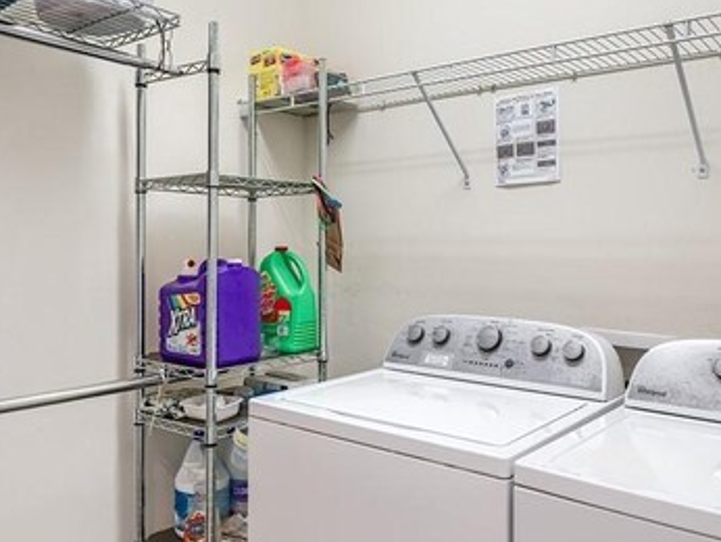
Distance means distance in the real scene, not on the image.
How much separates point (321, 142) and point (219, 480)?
1.11 m

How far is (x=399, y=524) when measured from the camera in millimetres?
1213

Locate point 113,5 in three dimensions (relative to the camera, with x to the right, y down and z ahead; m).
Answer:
(-0.63, -0.68, 1.66)

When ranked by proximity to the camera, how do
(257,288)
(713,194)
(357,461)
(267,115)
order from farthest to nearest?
(267,115) → (257,288) → (713,194) → (357,461)

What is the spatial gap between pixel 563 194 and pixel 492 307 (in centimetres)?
41

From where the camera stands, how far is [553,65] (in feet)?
6.13

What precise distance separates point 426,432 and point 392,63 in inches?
59.2

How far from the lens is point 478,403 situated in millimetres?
1479

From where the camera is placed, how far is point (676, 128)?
170cm

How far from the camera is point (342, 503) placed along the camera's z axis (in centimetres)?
131

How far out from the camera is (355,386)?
1660 mm

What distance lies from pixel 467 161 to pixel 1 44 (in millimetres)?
1380

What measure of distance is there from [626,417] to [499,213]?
2.74 feet

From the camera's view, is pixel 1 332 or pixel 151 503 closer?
pixel 1 332

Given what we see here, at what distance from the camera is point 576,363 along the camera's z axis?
1.56 metres

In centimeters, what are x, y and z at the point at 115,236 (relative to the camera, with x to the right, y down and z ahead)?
(-75, -11, 203)

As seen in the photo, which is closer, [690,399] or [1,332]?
[690,399]

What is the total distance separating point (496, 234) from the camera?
206 cm

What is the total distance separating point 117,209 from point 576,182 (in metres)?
1.38

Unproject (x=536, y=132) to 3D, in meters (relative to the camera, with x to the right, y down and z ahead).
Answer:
(0.53, -0.42, 1.96)

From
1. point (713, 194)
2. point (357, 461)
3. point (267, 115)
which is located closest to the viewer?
point (357, 461)

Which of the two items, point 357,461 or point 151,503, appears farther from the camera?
point 151,503

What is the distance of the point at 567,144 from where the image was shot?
6.22 ft
